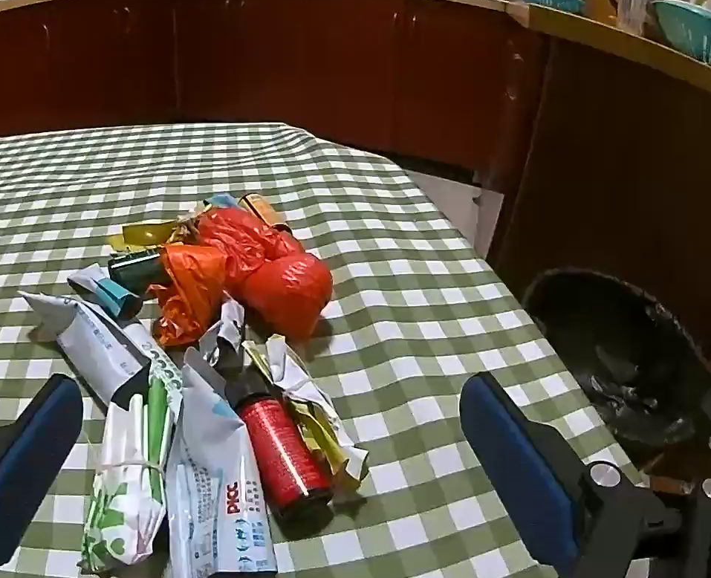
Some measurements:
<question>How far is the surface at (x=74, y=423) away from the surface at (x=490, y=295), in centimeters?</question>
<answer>27.2cm</answer>
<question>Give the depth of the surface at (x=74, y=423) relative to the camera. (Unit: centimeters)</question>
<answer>9.2cm</answer>
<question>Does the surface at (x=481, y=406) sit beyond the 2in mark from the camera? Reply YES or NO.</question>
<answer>YES</answer>
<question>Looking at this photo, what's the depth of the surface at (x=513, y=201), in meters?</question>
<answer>0.729m</answer>
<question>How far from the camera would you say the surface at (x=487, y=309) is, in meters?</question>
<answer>0.299m</answer>
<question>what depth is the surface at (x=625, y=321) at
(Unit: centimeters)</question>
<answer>46.1cm</answer>
